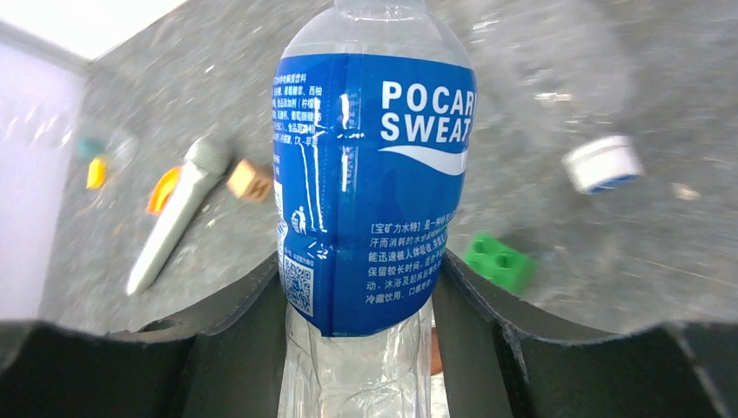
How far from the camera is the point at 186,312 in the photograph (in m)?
0.085

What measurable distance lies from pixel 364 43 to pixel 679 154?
221 millimetres

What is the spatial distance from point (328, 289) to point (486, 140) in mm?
217

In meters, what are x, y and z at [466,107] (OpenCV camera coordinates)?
(0.025, -0.026, 0.095)

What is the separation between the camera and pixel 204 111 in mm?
503

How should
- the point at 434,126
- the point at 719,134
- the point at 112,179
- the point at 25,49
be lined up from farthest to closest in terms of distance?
the point at 25,49
the point at 112,179
the point at 719,134
the point at 434,126

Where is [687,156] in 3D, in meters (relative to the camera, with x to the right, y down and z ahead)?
(0.181, -0.030, 0.210)

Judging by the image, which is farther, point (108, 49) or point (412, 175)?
point (108, 49)

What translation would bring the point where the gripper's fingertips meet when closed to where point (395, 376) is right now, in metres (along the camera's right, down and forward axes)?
(0.011, 0.039, -0.024)

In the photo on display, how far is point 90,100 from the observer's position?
75.7cm

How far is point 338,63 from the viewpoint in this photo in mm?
82

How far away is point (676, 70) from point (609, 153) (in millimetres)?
81

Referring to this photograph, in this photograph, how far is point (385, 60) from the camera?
82 mm

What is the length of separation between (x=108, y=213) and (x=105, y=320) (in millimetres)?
171

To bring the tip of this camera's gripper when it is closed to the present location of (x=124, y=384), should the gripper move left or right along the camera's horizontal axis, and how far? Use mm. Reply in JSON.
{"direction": "left", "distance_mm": 30}

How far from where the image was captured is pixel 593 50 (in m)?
0.208

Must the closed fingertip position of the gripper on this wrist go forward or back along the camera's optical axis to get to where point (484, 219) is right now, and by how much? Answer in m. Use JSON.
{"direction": "forward", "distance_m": 0.118}

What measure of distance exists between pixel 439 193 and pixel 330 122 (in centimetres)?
3.3

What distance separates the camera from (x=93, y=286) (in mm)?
591

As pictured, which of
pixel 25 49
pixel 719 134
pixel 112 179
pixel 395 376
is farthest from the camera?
pixel 25 49

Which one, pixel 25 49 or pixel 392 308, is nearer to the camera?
pixel 392 308

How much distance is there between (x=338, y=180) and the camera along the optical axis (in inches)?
3.45

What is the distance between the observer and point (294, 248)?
99 mm

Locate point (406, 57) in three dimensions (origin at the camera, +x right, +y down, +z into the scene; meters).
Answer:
(0.009, -0.034, 0.083)

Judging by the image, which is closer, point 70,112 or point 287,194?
point 287,194

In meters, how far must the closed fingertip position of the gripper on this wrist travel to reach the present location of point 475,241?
0.104

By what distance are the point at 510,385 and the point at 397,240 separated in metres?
0.041
